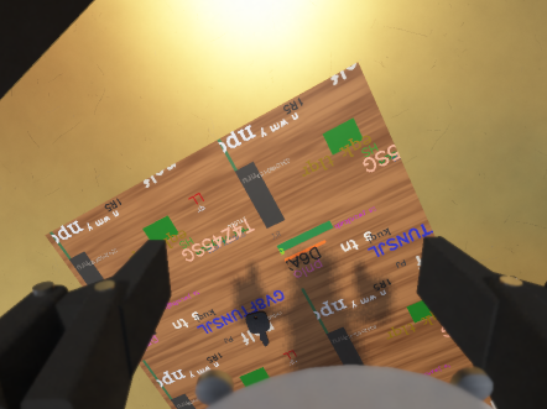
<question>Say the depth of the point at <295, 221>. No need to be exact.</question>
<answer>Approx. 35 centimeters.</answer>
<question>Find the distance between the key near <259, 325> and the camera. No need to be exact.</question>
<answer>Approx. 37 centimeters.</answer>
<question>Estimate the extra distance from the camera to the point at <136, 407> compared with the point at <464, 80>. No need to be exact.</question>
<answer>Approx. 10 centimeters.</answer>
